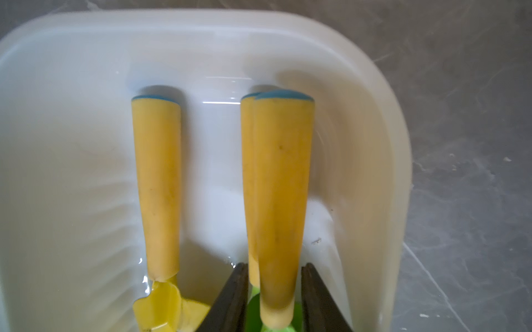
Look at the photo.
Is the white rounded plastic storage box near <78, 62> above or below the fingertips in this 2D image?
The white rounded plastic storage box near <78, 62> appears above the fingertips in the 2D image.
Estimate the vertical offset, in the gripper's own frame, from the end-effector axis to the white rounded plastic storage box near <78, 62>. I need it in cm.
It's 8.9 centimetres up in the gripper's frame.
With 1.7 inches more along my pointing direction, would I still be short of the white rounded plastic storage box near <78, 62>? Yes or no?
no
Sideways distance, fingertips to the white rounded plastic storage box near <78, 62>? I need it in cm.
About 7.8 centimetres to the left.
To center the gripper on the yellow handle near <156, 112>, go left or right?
Left, that's it.
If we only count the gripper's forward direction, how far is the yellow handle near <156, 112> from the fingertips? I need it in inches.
1.7 inches from the fingertips.
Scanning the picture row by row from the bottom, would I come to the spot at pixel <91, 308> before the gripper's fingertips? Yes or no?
Yes.
